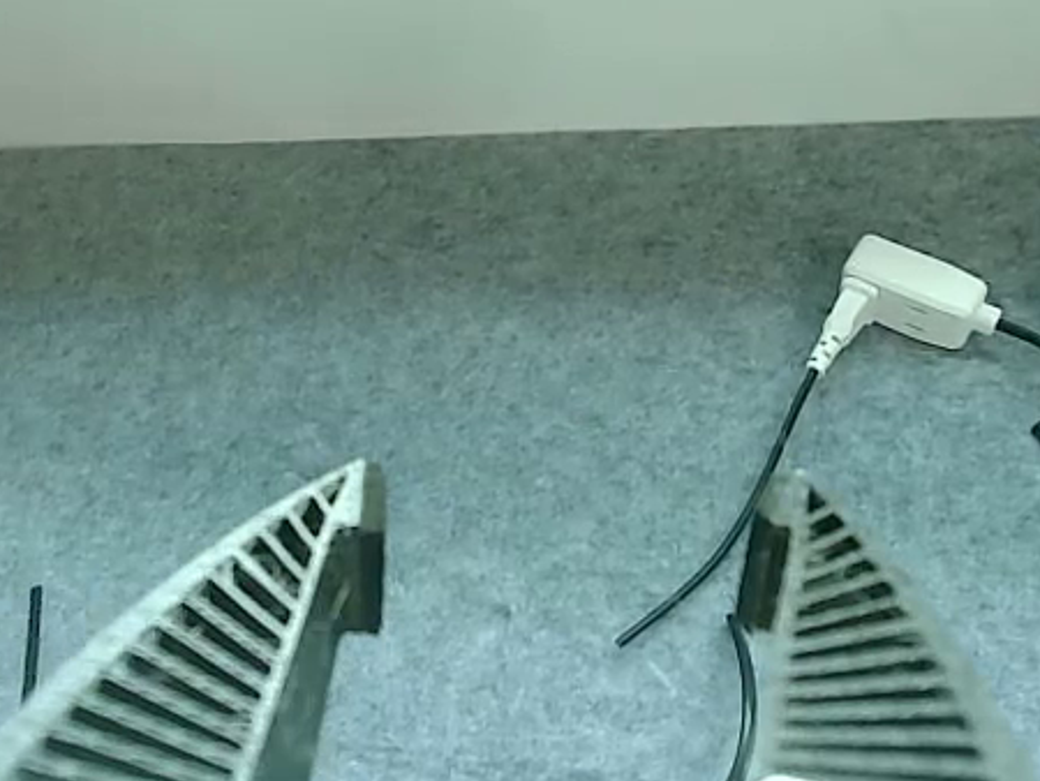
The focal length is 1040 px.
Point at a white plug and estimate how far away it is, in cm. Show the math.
Position in the image: (907, 292)
Endpoints: (837, 299), (962, 346)
Span in the image = √((962 − 837)² + (346 − 299)²) = 134 px
Actual span ≈ 4.8 cm
Distance = focal length × actual span / span in the image = 1040 × 4.8 / 134 = 37.3 cm
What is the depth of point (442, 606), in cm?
39.0
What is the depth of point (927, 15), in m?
0.417
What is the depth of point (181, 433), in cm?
46.6
